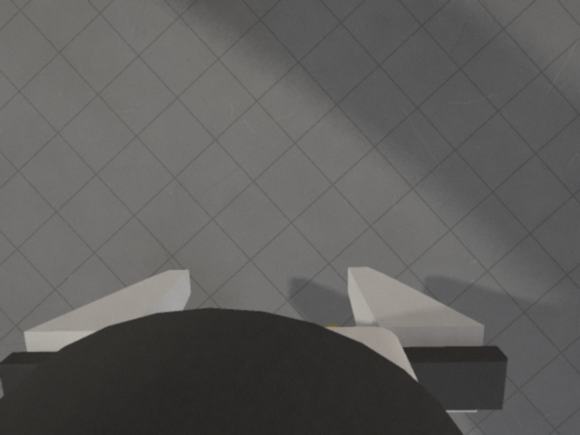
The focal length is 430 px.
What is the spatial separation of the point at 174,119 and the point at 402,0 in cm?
11.7

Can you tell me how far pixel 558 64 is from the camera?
196 mm

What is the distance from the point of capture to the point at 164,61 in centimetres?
19.9

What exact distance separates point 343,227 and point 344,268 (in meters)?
0.020

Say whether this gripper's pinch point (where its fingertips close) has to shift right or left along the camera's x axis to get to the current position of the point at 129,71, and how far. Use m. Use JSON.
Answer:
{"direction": "left", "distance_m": 0.067}

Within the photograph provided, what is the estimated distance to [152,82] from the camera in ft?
0.654

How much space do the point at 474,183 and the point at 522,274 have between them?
4.8 cm

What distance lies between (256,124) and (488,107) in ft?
0.350

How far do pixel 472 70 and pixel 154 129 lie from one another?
0.149m

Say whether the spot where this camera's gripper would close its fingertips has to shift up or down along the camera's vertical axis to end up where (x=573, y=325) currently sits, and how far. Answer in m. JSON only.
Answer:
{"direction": "down", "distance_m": 0.029}

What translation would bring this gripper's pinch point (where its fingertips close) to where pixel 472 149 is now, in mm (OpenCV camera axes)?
(91, -54, 47)

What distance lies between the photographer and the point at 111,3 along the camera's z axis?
0.649ft

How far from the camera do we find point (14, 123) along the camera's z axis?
0.201 meters

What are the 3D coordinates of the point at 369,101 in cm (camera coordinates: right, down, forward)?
(3.6, -5.3, 19.8)

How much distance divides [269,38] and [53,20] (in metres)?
0.100

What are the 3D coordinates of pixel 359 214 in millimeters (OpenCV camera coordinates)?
(32, -1, 201)

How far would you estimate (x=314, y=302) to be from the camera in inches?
8.00

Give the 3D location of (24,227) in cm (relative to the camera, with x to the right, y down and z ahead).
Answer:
(-12.6, 0.4, 20.4)

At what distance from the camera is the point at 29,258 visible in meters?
0.204

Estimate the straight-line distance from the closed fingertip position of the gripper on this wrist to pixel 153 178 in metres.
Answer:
0.085

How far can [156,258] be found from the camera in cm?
20.3

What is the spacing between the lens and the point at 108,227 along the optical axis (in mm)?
203
